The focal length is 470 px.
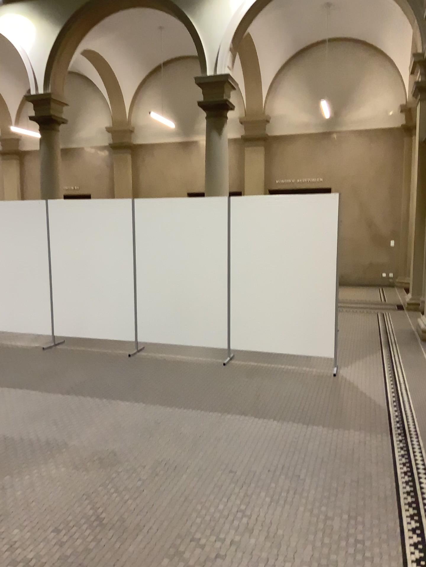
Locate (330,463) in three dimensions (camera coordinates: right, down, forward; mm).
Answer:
(791, 1242, 3162)

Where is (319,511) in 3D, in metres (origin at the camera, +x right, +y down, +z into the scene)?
(0.59, 1.29, 2.60)

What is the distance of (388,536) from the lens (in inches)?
94.3

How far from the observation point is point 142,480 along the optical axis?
294cm

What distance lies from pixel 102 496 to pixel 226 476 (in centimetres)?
77

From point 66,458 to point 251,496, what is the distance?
130 centimetres

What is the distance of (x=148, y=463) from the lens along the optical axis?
10.4 feet

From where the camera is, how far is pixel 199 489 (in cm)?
285

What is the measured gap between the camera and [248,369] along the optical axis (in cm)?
493

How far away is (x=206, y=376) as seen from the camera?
4770mm

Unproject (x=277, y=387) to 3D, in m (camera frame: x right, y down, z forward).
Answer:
(0.62, 1.05, 4.50)

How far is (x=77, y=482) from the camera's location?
2.92 meters

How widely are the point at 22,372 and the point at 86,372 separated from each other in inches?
25.5

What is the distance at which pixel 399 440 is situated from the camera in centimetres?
347

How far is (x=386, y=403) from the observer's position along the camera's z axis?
4117 millimetres
